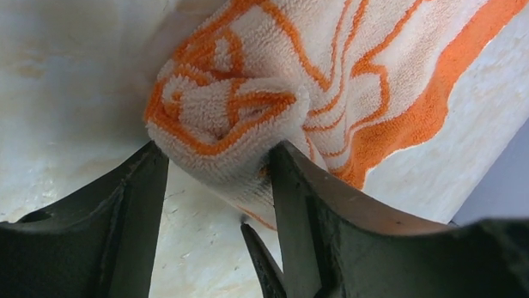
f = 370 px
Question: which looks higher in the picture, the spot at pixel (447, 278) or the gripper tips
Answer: The gripper tips.

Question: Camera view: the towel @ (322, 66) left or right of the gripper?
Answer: Right.

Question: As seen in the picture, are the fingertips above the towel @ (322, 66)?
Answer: No.

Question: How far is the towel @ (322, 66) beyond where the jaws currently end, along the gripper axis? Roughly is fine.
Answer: 29 mm.

